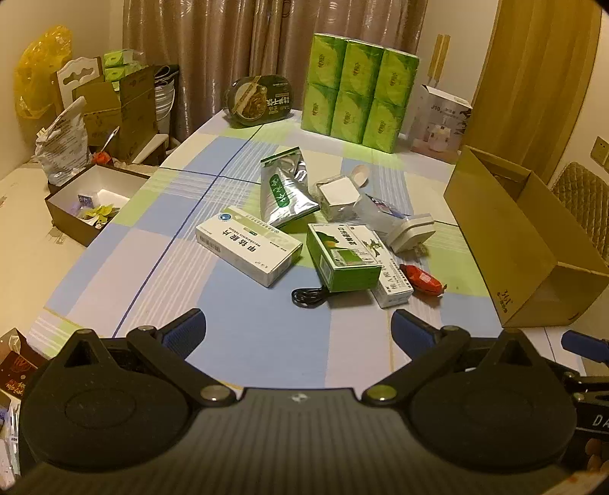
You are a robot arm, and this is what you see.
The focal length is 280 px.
(1) I'd like the distance from the camera to the surface at [325, 83].
Solution: About 606mm
(2) camera to the surface at [267, 69] longer than camera to the surface at [348, 260]?
Solution: Yes
(3) The surface at [316, 264] is how far from the surface at [325, 83]?
Solution: About 475mm
(4) Of the surface at [247, 39] and the surface at [244, 178], which is a longer way from the camera?
Solution: The surface at [247, 39]
(5) Now determine: the surface at [316, 264] or the surface at [213, 193], which is farther from the camera?
Solution: The surface at [213, 193]
